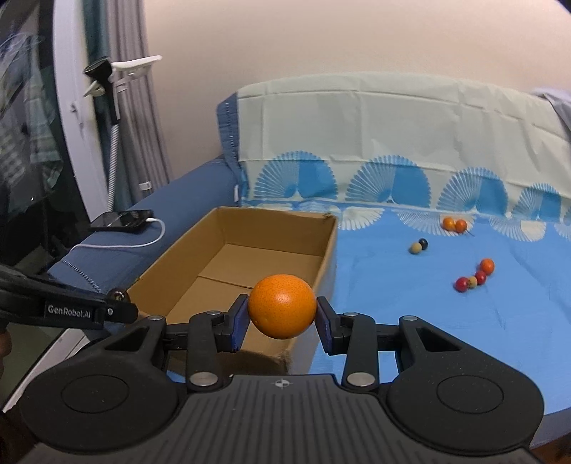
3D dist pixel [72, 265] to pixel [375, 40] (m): 1.066
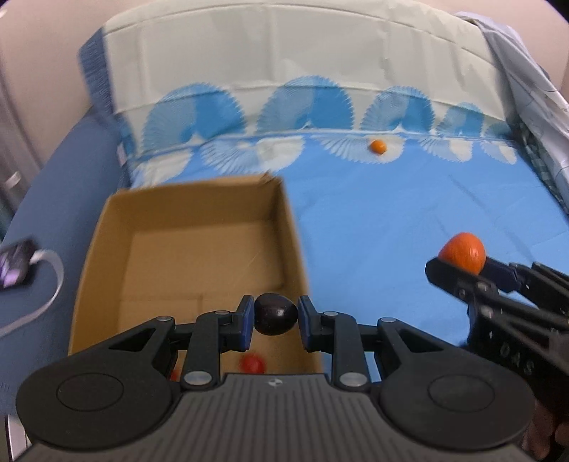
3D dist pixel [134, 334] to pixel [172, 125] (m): 0.622
